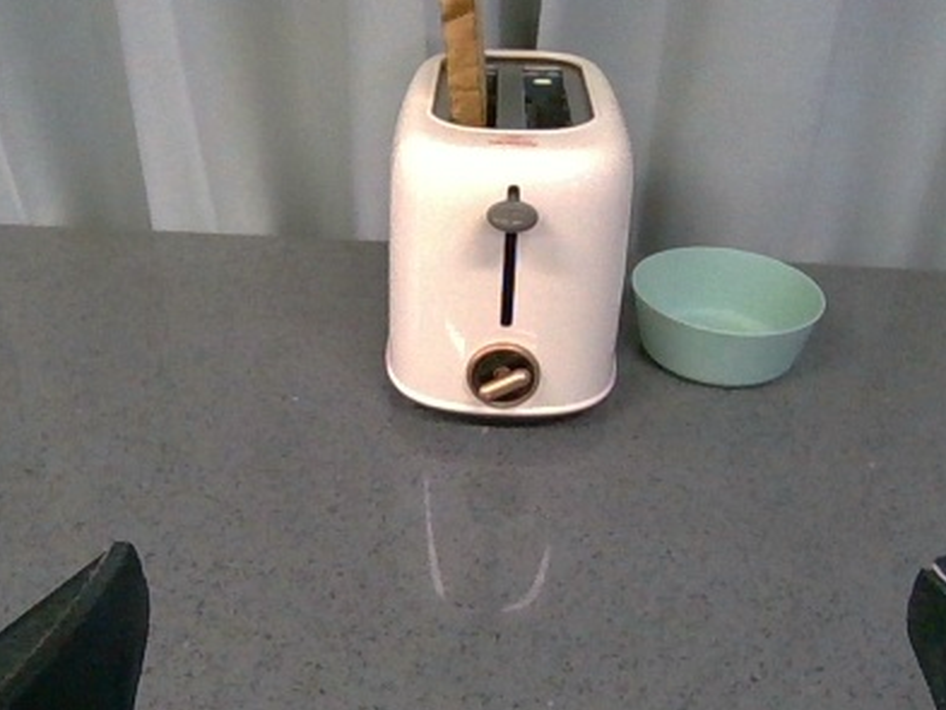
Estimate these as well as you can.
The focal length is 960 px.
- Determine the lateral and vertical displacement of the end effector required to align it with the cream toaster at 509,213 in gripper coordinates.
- It's 2.7 centimetres right and 8.9 centimetres down.
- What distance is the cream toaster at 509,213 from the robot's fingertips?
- I estimate 36.8 centimetres.
